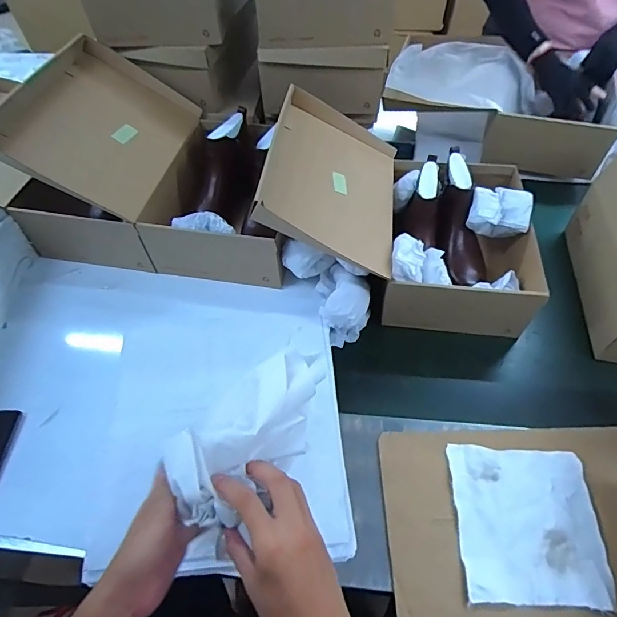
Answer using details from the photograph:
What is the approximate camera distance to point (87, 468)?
0.625 metres

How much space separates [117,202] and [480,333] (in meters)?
0.866

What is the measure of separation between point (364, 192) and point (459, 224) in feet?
0.639

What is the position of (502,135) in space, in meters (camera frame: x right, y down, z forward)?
(0.440, -0.392, 0.948)

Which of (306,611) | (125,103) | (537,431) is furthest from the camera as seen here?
(125,103)

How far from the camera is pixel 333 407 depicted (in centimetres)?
64.1

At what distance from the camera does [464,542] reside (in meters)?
0.544

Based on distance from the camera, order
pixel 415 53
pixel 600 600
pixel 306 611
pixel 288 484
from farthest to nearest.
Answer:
pixel 415 53, pixel 600 600, pixel 288 484, pixel 306 611

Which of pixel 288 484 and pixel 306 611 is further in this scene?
pixel 288 484

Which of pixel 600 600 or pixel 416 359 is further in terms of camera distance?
pixel 416 359

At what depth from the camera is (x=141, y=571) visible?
15.44 inches

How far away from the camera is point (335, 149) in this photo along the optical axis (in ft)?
2.579

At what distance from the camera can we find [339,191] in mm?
738

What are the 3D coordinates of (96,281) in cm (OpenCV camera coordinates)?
(-38.9, -5.0, 76.7)

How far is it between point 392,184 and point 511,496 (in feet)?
1.858

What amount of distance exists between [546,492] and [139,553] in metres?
0.518

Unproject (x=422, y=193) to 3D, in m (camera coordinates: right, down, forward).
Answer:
(0.205, -0.207, 0.750)

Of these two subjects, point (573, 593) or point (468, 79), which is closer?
point (573, 593)

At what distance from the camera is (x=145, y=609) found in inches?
15.73

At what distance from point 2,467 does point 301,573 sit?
19.37 inches

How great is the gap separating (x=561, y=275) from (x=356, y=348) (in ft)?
1.512

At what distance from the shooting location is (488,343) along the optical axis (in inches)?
29.61

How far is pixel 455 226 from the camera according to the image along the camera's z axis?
2.635 ft
